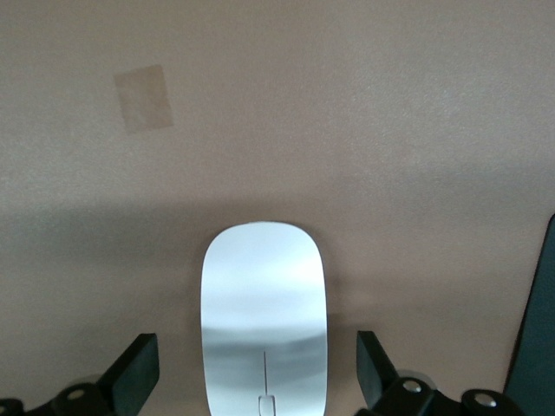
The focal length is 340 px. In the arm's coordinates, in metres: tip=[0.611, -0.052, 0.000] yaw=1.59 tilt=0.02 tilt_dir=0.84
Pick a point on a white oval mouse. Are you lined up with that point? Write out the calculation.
White oval mouse: at (263, 317)
Spot straight below the gripper: (259, 338)
Gap right in the picture ≈ 0.003 m
Gap up in the picture ≈ 0.014 m
Picture right, in the arm's axes = (cos(yaw), sin(yaw)) = (cos(1.59), sin(1.59)) = (-0.019, 1.000)
Picture up, in the arm's axes = (-sin(yaw), cos(yaw)) = (-1.000, -0.019)
Move = gap right × picture right + gap up × picture up = 0.003 × (-0.019, 1.000) + 0.014 × (-1.000, -0.019) = (-0.014, 0.003) m
Goal = tip + move = (0.611, -0.052) + (-0.014, 0.003) = (0.597, -0.049) m
Length of the move = √((-0.014)² + 0.003²) = 0.014 m
Lined up (within 0.02 m)? 0.014 < 0.02, so yes
